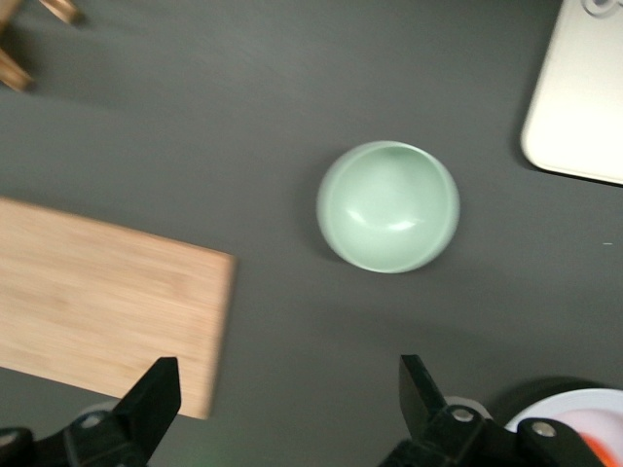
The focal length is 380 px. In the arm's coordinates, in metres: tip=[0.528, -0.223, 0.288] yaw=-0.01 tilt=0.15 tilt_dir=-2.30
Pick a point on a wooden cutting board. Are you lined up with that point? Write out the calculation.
Wooden cutting board: at (102, 299)
Going straight down, the gripper lands at: (330, 239)
Offset right in the image ≈ -0.294 m
Offset up in the image ≈ -0.076 m
Image right, in the arm's axes = (cos(yaw), sin(yaw)) = (cos(-0.01), sin(-0.01)) = (1.000, -0.010)
Image up, in the arm's axes = (-sin(yaw), cos(yaw)) = (0.010, 1.000)
Move = offset right * image right + offset up * image up = -0.294 * (1.000, -0.010) + (-0.076) * (0.010, 1.000) = (-0.295, -0.073) m
New position = tip + move = (0.528, -0.223) + (-0.295, -0.073) = (0.233, -0.296) m
Distance to move = sqrt((-0.295)^2 + (-0.073)^2) = 0.304 m
Lined up (within 0.02 m)? 0.304 >= 0.02, so no
